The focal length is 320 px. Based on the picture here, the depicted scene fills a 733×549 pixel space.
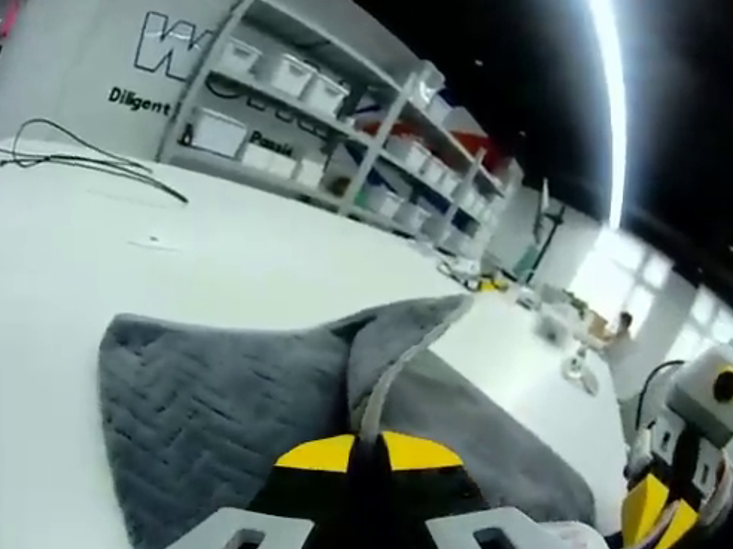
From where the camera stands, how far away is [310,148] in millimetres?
2874

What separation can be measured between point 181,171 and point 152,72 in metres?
1.873

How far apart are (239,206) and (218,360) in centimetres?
55.6

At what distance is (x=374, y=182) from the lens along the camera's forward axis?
3650 millimetres

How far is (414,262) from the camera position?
1.054 metres

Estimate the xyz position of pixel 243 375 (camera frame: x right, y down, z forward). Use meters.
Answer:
(-0.083, 0.067, 0.195)

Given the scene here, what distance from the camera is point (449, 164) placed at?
162.06 inches

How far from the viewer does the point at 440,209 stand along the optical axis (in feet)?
14.154

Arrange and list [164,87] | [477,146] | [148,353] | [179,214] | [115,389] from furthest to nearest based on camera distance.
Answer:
[477,146], [164,87], [179,214], [148,353], [115,389]

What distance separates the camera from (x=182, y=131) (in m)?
1.910

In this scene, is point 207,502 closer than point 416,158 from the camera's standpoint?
Yes

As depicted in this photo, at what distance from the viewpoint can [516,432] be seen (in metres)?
0.284

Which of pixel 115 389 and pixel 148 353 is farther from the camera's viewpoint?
pixel 148 353

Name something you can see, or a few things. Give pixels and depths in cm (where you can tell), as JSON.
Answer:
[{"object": "black cable", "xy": [78, 149]}, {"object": "grey towel", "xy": [227, 409], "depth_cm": 16.0}, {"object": "white table", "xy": [3, 313]}]

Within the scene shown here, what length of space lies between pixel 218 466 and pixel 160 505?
0.041 metres

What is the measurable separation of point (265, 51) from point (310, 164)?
111.4 cm

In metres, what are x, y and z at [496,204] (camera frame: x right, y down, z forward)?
(2.170, -1.196, 4.892)

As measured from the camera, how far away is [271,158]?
2.352 m
